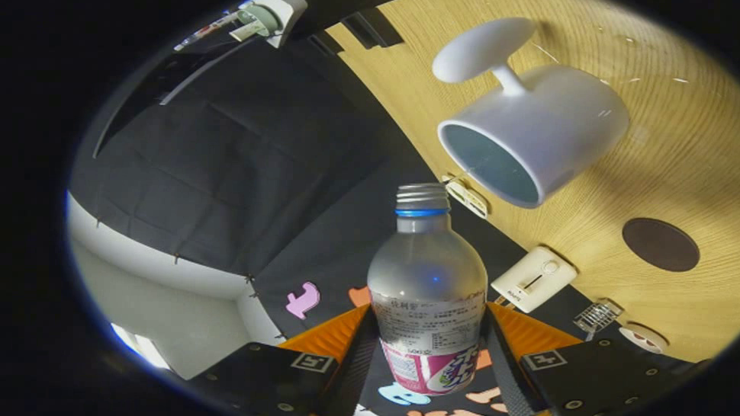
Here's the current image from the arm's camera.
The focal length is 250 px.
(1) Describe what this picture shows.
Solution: A fisheye view shows a gripper with orange and black fingers around an uncapped bottle, with a pale cup, a light wooden surface, a dark cloth and some colorful flat shapes beyond it.
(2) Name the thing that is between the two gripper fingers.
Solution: A bottle without a cap.
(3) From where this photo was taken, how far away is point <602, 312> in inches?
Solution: 12.2 in
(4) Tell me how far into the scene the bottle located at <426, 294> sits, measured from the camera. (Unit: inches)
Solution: 3.8 in
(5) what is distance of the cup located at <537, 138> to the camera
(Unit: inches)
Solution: 3.2 in
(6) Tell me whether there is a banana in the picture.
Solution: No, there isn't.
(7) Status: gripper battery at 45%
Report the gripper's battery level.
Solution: The gripper battery is at 45%.
